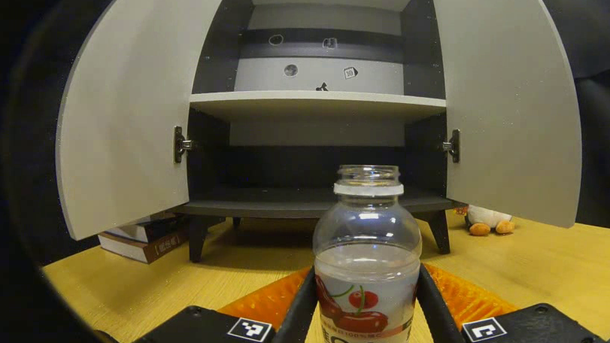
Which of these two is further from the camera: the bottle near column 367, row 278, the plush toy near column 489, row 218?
the plush toy
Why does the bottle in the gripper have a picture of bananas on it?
The picture on the bottle shows red cherries, not bananas.
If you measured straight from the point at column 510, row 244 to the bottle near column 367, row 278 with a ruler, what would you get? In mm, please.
about 473 mm
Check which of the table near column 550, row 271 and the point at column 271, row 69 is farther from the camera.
the point at column 271, row 69
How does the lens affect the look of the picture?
The wide-angle lens bends straight lines and leaves dark, rounded corners on the left side.
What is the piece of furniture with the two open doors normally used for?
It is a cabinet, normally used for storing things.
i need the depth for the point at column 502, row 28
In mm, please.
about 183 mm
